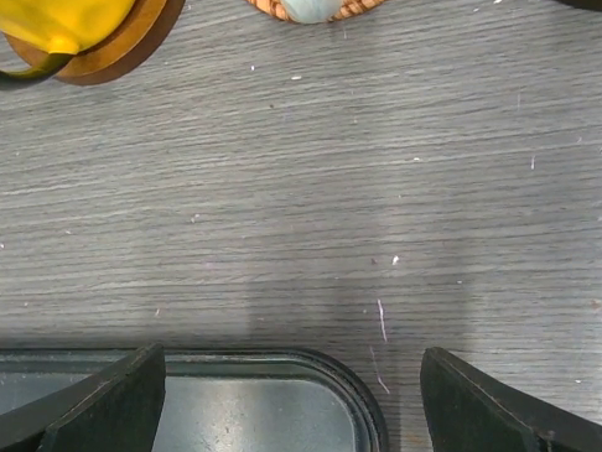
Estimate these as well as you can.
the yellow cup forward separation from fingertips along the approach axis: 5 in
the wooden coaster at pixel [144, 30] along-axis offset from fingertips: 6 in
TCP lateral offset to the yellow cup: left by 4 in
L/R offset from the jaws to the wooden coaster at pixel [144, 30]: left by 3 in
